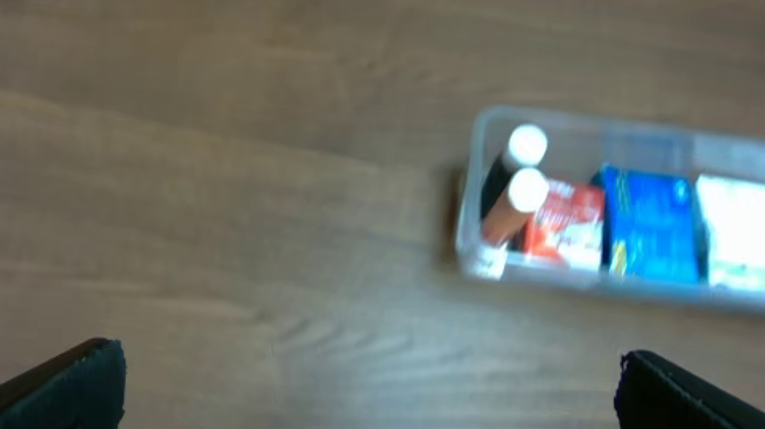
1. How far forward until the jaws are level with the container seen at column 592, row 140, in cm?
36 cm
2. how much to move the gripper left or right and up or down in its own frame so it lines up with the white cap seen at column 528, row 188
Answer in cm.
11 cm to the right, 9 cm down
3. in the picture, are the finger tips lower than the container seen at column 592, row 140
yes
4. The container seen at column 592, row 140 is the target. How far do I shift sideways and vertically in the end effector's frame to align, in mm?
197 mm to the right, 91 mm down
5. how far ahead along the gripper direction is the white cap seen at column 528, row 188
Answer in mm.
254 mm
